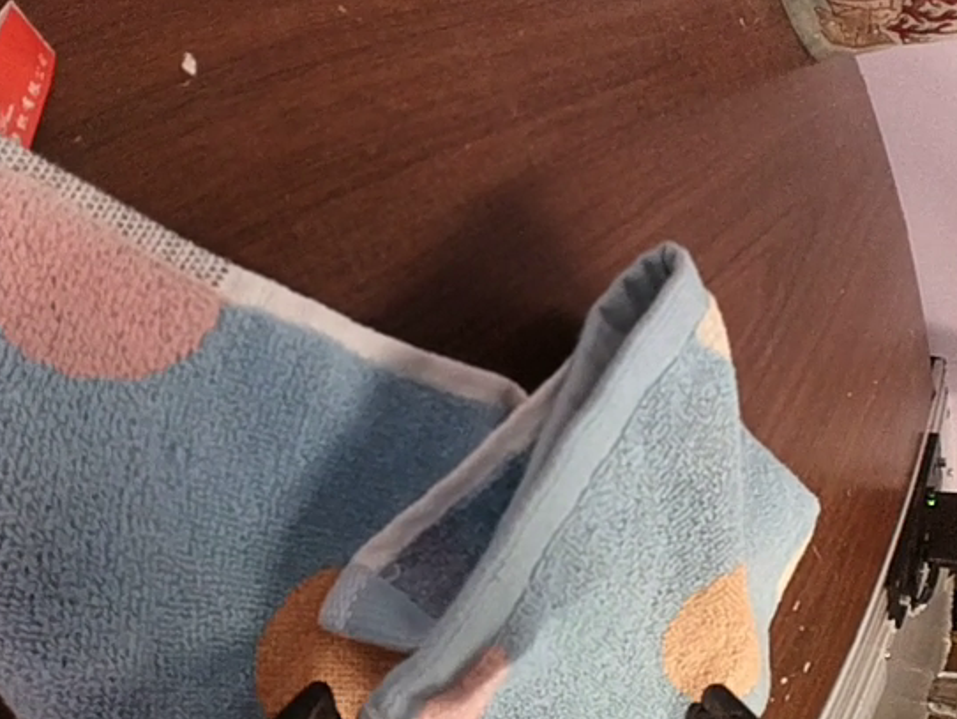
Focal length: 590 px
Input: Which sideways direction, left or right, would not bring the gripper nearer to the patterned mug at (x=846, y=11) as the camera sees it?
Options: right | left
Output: left
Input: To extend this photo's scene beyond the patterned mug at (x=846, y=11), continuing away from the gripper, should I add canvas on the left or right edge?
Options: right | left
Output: right
